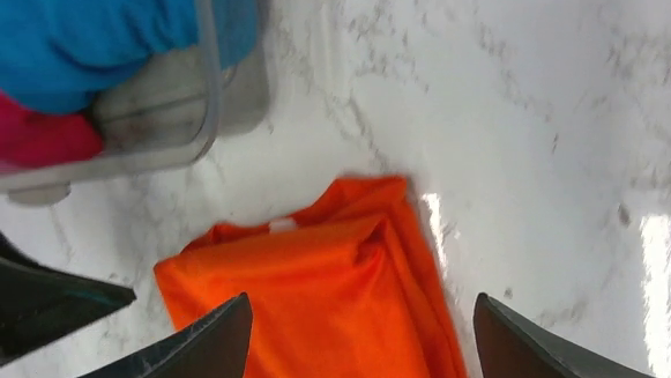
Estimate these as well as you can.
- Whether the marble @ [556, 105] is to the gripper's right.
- Yes
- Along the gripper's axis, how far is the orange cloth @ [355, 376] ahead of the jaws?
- 52 millimetres
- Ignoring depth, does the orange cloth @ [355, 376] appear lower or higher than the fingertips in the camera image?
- Lower
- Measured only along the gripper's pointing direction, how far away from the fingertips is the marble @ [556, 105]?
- 142 millimetres
